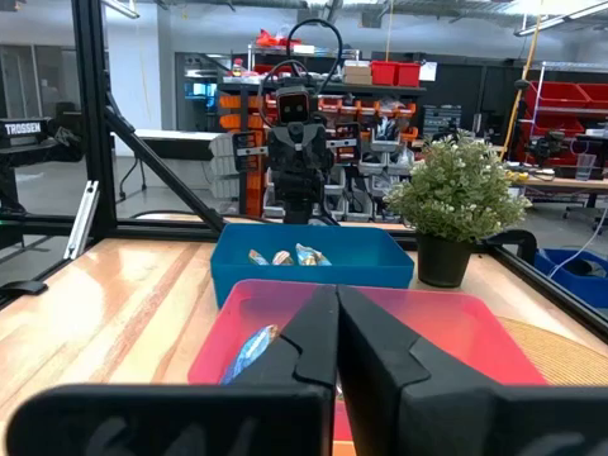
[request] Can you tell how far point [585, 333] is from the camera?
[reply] 50 centimetres.
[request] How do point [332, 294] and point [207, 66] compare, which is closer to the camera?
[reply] Point [332, 294].
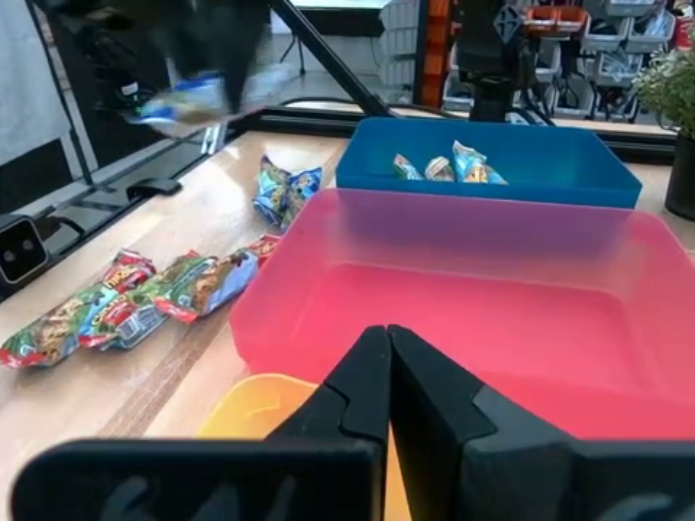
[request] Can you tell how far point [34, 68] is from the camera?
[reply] 226 centimetres.
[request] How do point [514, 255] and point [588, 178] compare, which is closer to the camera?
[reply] Point [514, 255].
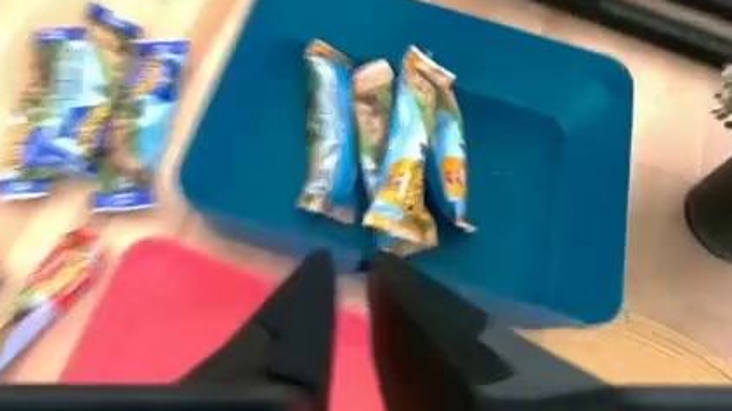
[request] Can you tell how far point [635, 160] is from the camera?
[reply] 44 centimetres.
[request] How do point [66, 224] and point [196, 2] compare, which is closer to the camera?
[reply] Point [66, 224].
